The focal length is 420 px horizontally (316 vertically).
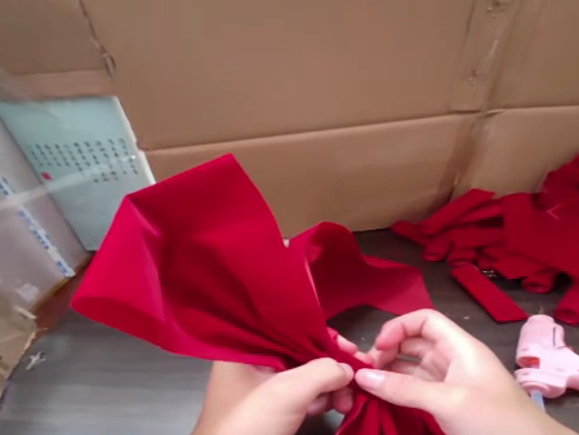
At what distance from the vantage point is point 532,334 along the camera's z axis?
326 mm

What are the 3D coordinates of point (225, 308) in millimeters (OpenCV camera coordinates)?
(-33, 60, 204)

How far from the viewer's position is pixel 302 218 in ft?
1.77

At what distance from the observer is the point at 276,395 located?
0.18 m

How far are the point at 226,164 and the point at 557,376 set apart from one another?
0.29 metres

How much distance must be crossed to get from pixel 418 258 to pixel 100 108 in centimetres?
39.5

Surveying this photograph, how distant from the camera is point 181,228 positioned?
20.4 cm

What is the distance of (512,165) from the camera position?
53.8 centimetres

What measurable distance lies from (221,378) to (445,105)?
0.42 meters

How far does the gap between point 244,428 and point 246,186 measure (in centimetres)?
14.9

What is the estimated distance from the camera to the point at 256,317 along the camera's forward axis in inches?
8.02

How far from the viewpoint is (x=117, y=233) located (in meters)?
0.17

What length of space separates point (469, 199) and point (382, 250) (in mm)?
123

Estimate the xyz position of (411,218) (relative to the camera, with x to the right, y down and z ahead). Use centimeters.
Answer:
(15.9, 0.5, 57.0)

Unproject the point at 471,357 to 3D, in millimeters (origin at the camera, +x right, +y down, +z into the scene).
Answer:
(96, 95, 204)

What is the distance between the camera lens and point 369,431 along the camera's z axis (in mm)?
196

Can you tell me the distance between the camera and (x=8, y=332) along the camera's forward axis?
35.3cm
